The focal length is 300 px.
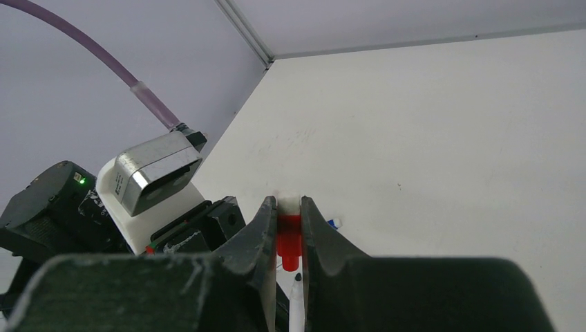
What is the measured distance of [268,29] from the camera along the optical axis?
0.773 m

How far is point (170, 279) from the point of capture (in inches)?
1.29

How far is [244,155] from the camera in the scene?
65.4cm

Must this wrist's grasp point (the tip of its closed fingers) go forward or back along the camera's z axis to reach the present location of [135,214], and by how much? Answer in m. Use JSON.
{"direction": "forward", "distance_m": 0.029}

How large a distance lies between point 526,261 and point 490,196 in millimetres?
80

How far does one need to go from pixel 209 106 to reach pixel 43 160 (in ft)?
1.245

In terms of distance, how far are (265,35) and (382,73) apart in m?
0.386

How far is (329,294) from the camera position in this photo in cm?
4.8

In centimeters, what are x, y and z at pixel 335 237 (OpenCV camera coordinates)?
(1.3, 2.2, 9.3)

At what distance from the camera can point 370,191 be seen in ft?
1.440

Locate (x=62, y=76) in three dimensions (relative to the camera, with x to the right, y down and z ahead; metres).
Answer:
(-0.449, -0.179, 0.574)

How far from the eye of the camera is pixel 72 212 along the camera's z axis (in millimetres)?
199

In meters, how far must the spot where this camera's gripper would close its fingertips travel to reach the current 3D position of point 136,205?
0.089

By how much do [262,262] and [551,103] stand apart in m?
0.459

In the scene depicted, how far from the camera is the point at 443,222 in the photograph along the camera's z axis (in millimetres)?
361

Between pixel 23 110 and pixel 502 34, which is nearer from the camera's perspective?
pixel 502 34

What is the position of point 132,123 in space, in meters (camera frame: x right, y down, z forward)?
(-0.370, -0.104, 0.681)

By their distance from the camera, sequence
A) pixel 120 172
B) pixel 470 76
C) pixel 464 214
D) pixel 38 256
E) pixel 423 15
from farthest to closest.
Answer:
pixel 423 15 → pixel 470 76 → pixel 464 214 → pixel 38 256 → pixel 120 172

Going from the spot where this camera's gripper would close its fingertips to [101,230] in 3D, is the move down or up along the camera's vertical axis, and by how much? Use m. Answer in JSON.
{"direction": "down", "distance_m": 0.026}

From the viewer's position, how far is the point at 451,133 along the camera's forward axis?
1.385 ft

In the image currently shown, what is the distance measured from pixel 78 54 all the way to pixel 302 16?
1.537 feet

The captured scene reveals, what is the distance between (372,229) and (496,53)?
33.7cm

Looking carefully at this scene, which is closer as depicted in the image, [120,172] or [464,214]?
[120,172]

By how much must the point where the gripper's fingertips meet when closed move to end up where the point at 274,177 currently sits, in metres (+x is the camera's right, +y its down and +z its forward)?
(-0.034, -0.001, 0.415)

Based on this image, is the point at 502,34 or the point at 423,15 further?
the point at 423,15

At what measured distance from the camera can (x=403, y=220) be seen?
389 mm

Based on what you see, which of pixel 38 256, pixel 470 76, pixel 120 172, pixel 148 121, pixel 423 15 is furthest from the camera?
pixel 148 121
